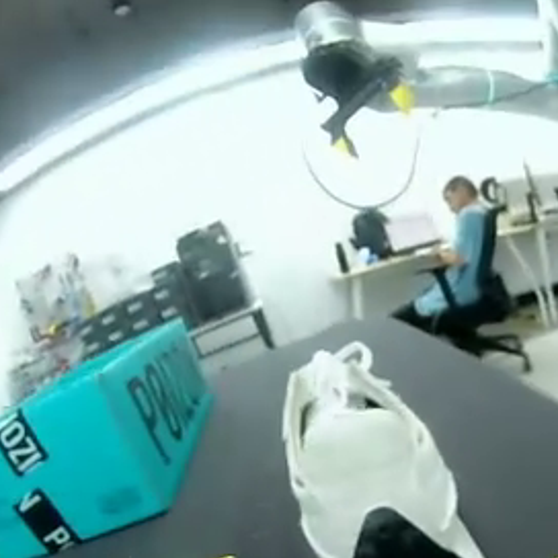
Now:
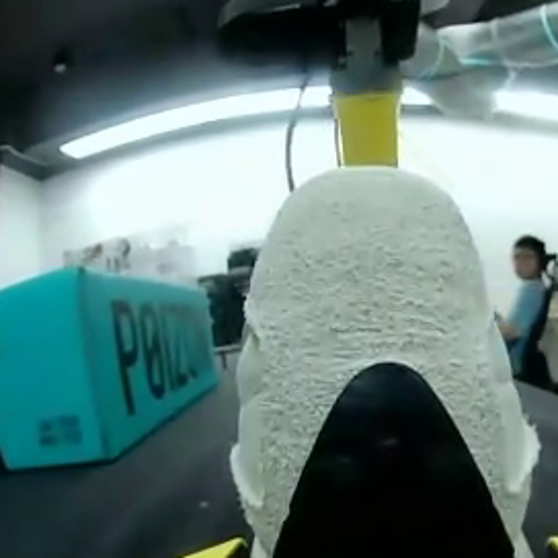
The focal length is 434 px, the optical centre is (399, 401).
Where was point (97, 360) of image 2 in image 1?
[134, 437]
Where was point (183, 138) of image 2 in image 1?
[104, 140]
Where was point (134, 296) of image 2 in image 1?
[138, 366]
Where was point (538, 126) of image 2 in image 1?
[456, 50]
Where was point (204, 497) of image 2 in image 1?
[260, 526]
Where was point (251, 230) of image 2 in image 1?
[191, 212]
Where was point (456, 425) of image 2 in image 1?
[412, 522]
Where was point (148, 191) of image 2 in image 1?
[82, 200]
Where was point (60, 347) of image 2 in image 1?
[103, 438]
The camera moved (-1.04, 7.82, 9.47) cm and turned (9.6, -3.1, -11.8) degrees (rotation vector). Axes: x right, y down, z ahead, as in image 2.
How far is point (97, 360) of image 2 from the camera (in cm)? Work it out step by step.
In image 1: (134, 437)
Lens distortion: too large to triangulate
Depth ≈ 28.3 cm
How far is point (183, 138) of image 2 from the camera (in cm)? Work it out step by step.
In image 1: (104, 140)
Lens distortion: too large to triangulate
Depth ≈ 269.1 cm
